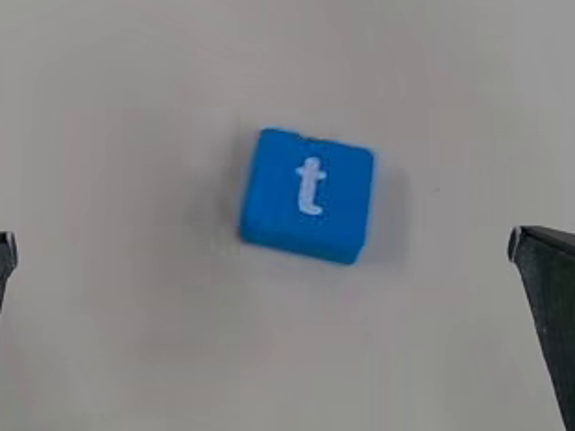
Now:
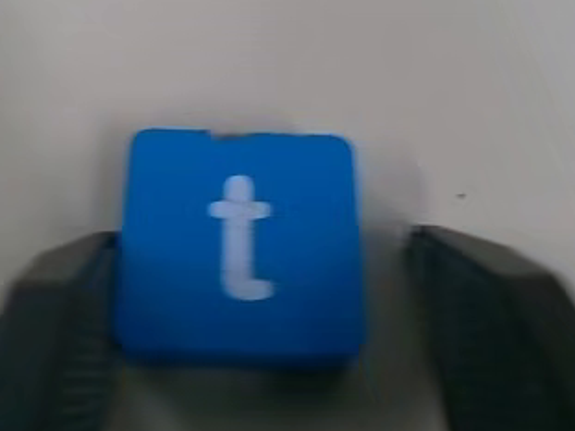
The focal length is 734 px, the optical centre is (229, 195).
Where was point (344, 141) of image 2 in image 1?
[370, 153]
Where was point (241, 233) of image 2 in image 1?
[310, 184]
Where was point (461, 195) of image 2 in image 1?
[423, 186]
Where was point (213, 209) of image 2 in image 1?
[298, 170]
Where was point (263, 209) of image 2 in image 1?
[323, 175]
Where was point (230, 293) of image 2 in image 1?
[302, 209]
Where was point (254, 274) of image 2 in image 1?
[314, 203]
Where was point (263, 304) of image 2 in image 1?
[317, 217]
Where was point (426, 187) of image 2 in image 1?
[405, 180]
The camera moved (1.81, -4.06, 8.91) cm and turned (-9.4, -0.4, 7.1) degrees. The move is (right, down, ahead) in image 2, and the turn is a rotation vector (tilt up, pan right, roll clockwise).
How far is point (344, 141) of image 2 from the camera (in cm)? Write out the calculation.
In image 1: (370, 153)
Lens distortion: small
Without the rotation = (370, 153) rotated by (9.4, 0.4, -7.1) degrees = (365, 12)
Shift in y = 12 − 141 = -129 px
Pixels from centre = 12 − 195 = -183 px
Depth = (focal length × move down − pixels from centre × move ahead) ÷ shift = (734 × (-4.06) − (-183) × 8.91) ÷ (-129) = (-2980.04 − (-1630.53)) ÷ (-129) = -1349.51 ÷ (-129) = 10.5 cm
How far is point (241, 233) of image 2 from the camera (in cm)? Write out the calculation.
In image 1: (310, 184)
Lens distortion: small
Without the rotation = (310, 184) rotated by (9.4, 0.4, -7.1) degrees = (307, 52)
Shift in y = 52 − 233 = -181 px
Pixels from centre = 52 − 195 = -143 px
Depth = (focal length × move down − pixels from centre × move ahead) ÷ shift = (734 × (-4.06) − (-143) × 8.91) ÷ (-181) = (-2980.04 − (-1274.13)) ÷ (-181) = -1705.91 ÷ (-181) = 9.4 cm
